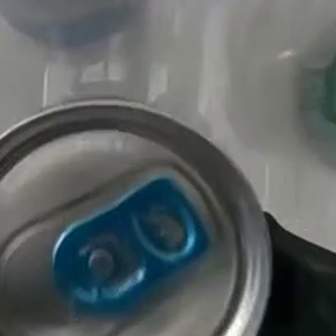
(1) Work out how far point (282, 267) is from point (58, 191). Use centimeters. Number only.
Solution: 4.0
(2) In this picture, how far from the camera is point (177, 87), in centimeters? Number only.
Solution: 22.4
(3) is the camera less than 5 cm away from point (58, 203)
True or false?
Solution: false
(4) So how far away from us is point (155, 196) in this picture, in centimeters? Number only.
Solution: 9.5
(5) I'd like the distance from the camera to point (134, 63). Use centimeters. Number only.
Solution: 22.1
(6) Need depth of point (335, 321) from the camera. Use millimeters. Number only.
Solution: 83
